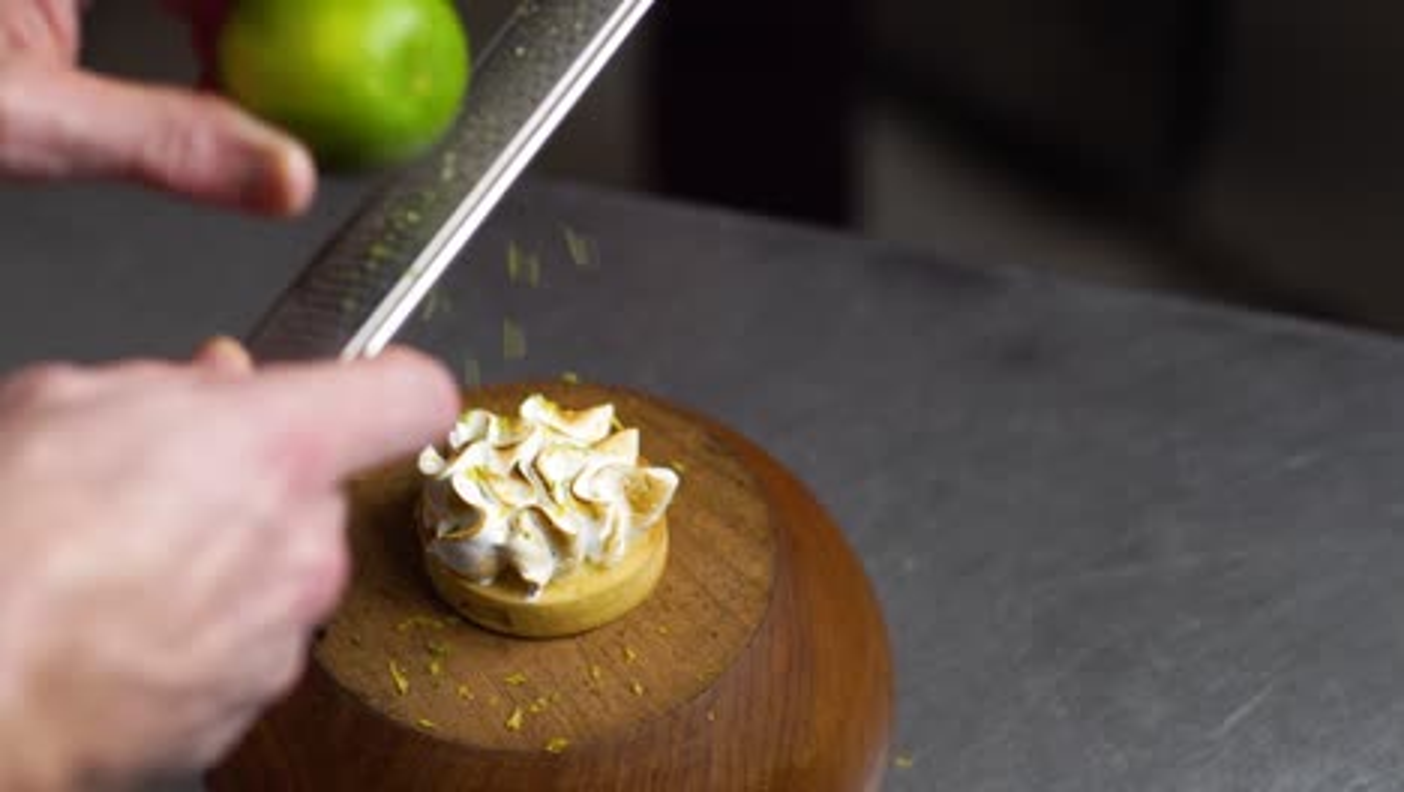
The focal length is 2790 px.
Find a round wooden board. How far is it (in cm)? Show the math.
Location: (580, 664)
Opposite edges: (322, 664), (772, 556)
Size in the image = sqrt((772 - 322)**2 + (664 - 556)**2) = 463 px
True size ~ 11.6 cm
Depth = focal length * true size / size in the image = 2790 * 11.6 / 463 = 69.9 cm
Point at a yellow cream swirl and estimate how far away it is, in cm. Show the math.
Location: (538, 493)
Opposite edges: (421, 508), (676, 478)
Size in the image = sqrt((676 - 421)**2 + (508 - 478)**2) = 257 px
True size ~ 6.5 cm
Depth = focal length * true size / size in the image = 2790 * 6.5 / 257 = 70.6 cm
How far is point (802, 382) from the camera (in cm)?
91.8
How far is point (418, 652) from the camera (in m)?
0.693
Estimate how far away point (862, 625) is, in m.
0.727
